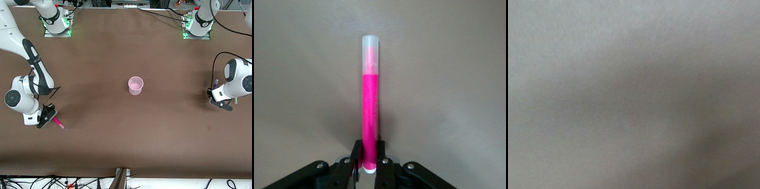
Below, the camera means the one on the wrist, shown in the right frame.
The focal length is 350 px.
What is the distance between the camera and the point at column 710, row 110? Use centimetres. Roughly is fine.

17 centimetres

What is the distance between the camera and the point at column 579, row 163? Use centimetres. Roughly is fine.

18 centimetres

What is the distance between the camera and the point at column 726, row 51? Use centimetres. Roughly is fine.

17 centimetres

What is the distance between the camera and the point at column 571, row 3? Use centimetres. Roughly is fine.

17 centimetres

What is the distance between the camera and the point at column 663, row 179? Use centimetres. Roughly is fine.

18 centimetres

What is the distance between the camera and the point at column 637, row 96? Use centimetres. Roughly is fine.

17 centimetres

